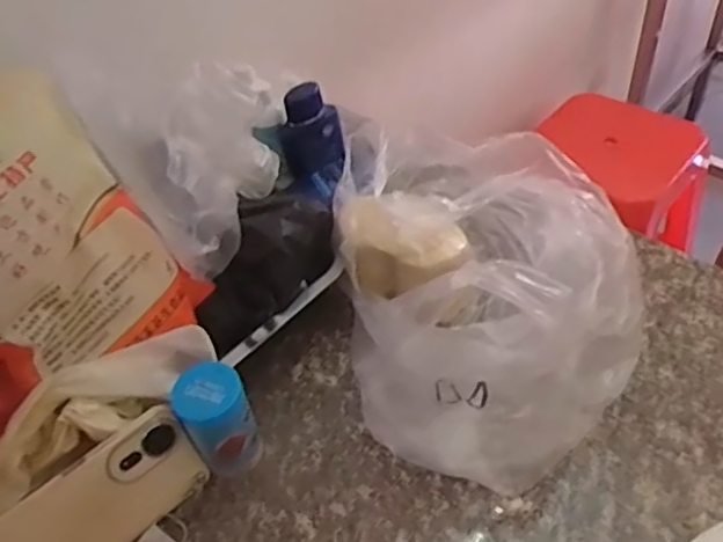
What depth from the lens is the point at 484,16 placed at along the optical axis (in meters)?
1.199

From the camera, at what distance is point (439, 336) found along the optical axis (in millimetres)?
454

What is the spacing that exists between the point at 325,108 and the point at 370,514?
40.1 centimetres

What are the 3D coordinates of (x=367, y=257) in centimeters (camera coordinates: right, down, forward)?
(0.6, -1.2, 58.9)

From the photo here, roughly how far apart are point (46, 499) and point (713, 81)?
226.1cm

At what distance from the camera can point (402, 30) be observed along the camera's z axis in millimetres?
1074

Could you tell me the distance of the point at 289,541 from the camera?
48.4 centimetres

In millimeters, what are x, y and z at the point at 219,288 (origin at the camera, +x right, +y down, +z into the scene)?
(-122, 15, 576)

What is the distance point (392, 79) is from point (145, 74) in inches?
22.81

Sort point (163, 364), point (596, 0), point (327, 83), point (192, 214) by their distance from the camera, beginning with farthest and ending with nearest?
point (596, 0), point (327, 83), point (163, 364), point (192, 214)

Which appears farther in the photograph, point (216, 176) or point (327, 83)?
point (327, 83)

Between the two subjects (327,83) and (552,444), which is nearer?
(552,444)

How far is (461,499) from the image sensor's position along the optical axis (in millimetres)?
494

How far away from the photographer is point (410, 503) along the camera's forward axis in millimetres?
495

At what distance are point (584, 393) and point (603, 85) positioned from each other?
3.791ft

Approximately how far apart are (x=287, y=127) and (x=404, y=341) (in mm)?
331

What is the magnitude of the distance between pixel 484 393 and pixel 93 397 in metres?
0.281

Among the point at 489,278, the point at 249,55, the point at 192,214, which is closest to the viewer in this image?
the point at 489,278

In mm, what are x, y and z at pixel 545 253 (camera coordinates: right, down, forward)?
(171, -17, 627)

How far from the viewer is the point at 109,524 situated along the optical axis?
0.478 meters

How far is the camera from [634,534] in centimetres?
46.3

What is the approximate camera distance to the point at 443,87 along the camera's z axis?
4.073ft

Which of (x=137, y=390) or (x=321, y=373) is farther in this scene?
(x=321, y=373)
